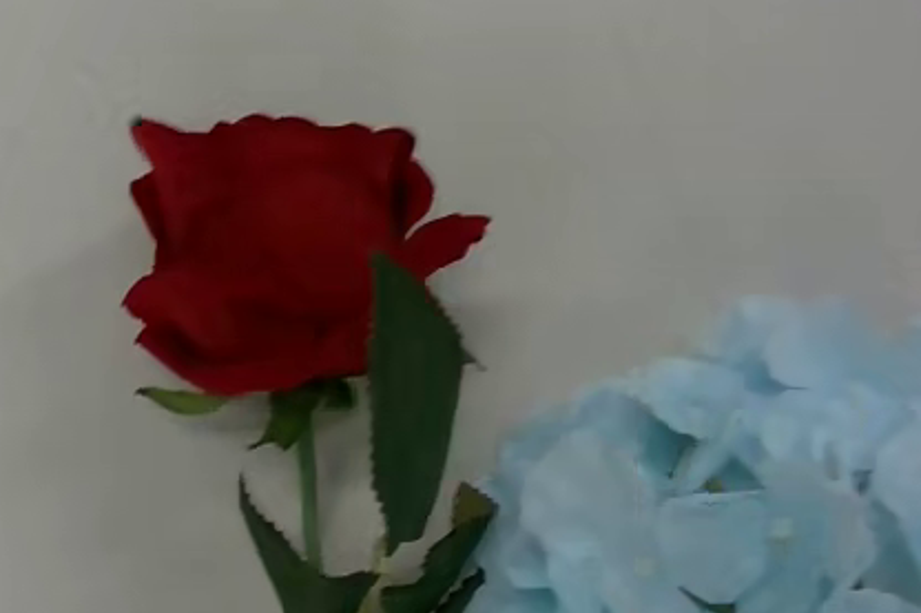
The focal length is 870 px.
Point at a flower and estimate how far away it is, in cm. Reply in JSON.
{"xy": [257, 248], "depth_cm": 19.4}
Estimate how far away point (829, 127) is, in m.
0.300
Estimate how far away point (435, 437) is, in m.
0.200
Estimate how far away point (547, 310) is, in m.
0.275
